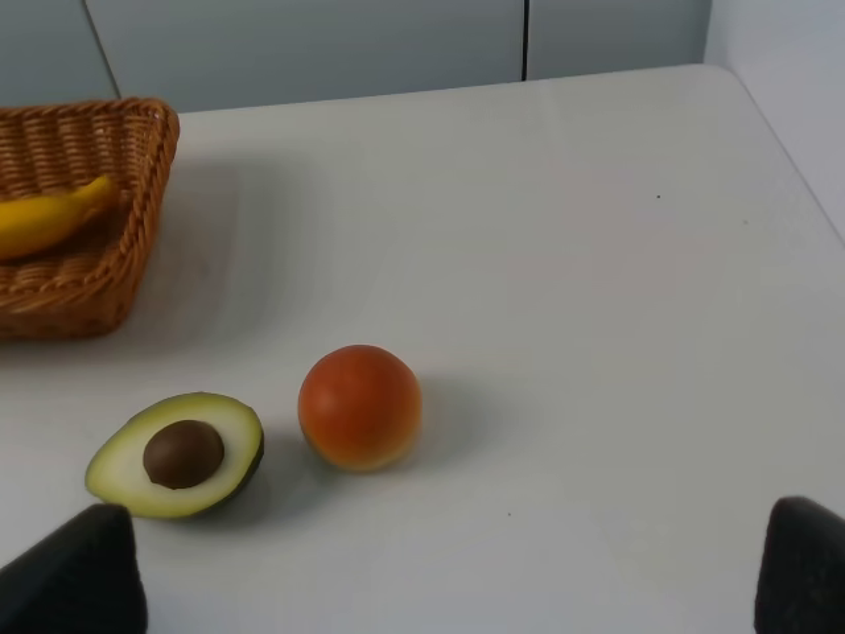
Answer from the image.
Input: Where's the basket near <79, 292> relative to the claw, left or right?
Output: left
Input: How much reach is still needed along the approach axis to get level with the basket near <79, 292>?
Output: 31.1 cm
